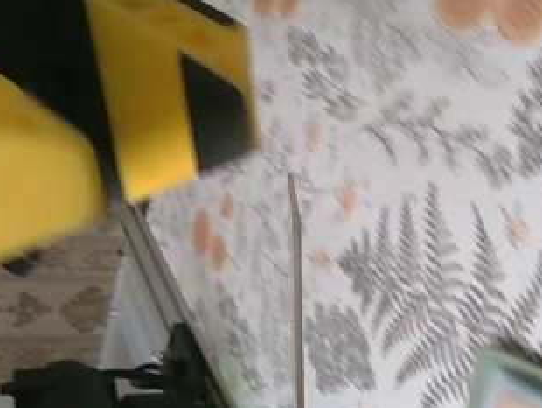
The spot at pixel (326,401) lies at roughly 0.391 metres from the camera.
Straight-line distance, the spot at pixel (219,321) to the spot at pixel (125,307): 0.253 metres.
The spot at pixel (65,282) is at a depth of 0.785 metres.
The distance between the lens and the spot at pixel (125,307) is 0.756 metres.
Out of the spot at pixel (219,321) and the spot at pixel (175,261), closest to the camera is the spot at pixel (219,321).
The distance from the camera to the spot at pixel (231,11) is 0.551 metres.
From the viewpoint of this photo, the spot at pixel (170,83) is 0.159 metres away.
The vector from the spot at pixel (65,282) to the spot at pixel (231,11) has a length of 0.394 metres.
